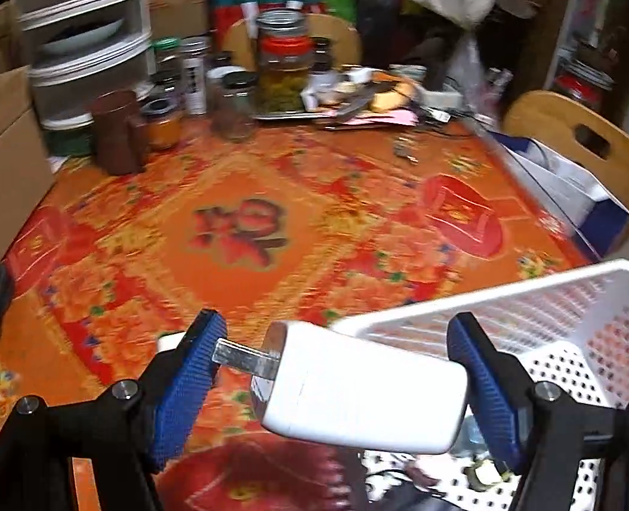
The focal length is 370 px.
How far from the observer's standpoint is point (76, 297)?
368 mm

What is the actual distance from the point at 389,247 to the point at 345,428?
37.1 centimetres

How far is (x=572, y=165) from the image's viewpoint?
0.655 meters

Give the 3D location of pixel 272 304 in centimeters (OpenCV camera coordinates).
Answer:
(-4.5, 5.2, 38.6)

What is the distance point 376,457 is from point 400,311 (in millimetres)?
135

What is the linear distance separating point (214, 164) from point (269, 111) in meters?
0.168

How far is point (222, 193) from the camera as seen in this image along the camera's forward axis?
50.4 centimetres

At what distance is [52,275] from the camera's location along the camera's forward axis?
15.19 inches

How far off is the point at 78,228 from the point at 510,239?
611 millimetres

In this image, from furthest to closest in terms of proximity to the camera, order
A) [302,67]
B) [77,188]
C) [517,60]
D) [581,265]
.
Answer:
[517,60]
[302,67]
[77,188]
[581,265]

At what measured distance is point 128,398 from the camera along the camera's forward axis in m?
0.073

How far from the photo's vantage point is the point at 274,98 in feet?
2.038

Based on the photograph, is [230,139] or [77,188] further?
[230,139]

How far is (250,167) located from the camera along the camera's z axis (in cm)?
54.8

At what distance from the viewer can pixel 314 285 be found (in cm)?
40.4

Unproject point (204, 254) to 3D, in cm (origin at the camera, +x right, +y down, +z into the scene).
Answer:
(-13.2, 0.0, 42.7)

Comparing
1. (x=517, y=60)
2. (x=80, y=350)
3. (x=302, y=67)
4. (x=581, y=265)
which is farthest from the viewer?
(x=517, y=60)

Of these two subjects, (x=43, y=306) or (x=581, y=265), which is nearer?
(x=43, y=306)

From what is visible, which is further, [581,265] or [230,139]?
[230,139]

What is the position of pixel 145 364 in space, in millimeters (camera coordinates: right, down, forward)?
(-168, 110, 327)

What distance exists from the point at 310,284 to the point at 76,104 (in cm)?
51.6

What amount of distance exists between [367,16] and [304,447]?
3.989 ft

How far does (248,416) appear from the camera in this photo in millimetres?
303
